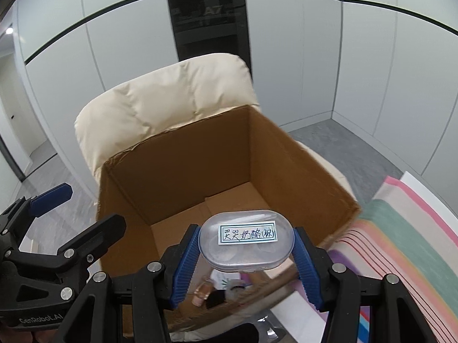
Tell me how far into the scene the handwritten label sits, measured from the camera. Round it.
Around 11 cm
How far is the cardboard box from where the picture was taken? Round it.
Around 43 cm
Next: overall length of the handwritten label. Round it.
Around 4 cm
